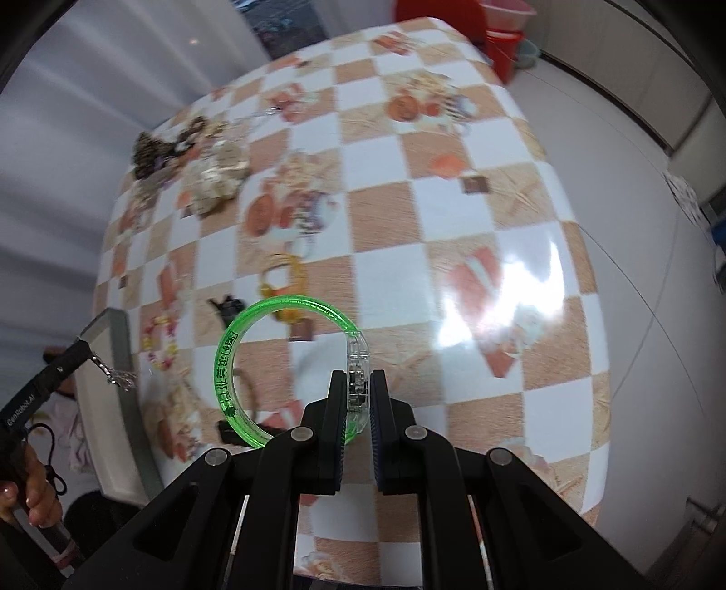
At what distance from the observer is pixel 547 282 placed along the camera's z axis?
18.5cm

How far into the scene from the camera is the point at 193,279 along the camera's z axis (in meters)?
0.290

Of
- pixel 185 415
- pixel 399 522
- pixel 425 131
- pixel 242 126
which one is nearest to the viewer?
pixel 399 522

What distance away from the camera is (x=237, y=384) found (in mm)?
250

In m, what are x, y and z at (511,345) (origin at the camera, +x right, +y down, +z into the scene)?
(0.119, 0.028, 0.190)

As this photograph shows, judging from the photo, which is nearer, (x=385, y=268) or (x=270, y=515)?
(x=270, y=515)

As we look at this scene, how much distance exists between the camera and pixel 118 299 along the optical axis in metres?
0.337

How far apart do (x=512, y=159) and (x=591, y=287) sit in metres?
0.137

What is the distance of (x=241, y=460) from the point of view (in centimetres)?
6.6

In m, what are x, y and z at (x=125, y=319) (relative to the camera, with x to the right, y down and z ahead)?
(-0.350, 0.015, 0.318)

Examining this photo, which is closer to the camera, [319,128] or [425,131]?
[425,131]

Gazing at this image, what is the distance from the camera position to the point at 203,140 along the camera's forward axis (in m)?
0.348

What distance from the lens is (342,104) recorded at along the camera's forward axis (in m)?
0.279

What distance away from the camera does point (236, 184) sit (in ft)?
0.938

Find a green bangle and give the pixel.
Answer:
(236,363)

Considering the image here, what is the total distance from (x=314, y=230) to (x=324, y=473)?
8.90 inches

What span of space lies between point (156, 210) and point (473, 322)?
18.44 inches

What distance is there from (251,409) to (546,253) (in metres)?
0.298
